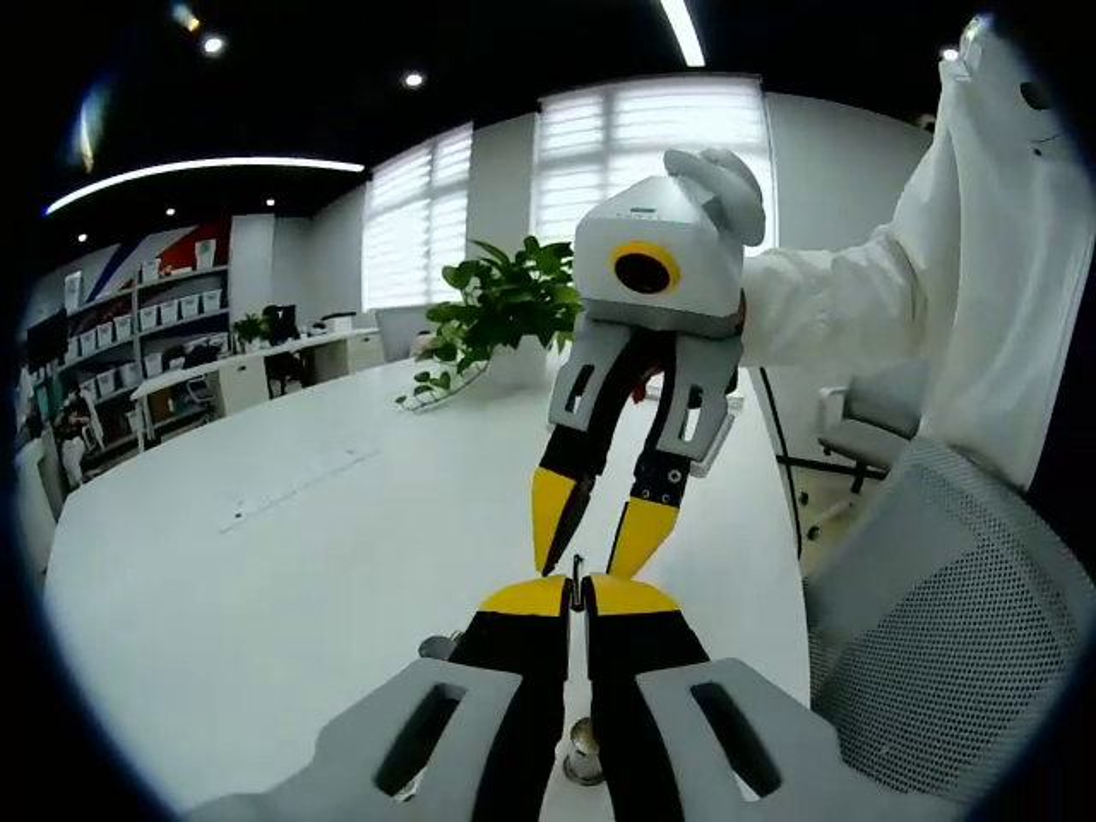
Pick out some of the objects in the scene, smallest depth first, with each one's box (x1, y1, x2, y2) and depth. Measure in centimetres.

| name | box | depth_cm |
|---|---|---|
| green potted plant | [396, 236, 582, 409] | 75.8 |
| gray office chair | [375, 305, 435, 363] | 152.2 |
| white window blind | [533, 77, 774, 241] | 209.8 |
| white window blind | [363, 123, 473, 310] | 293.4 |

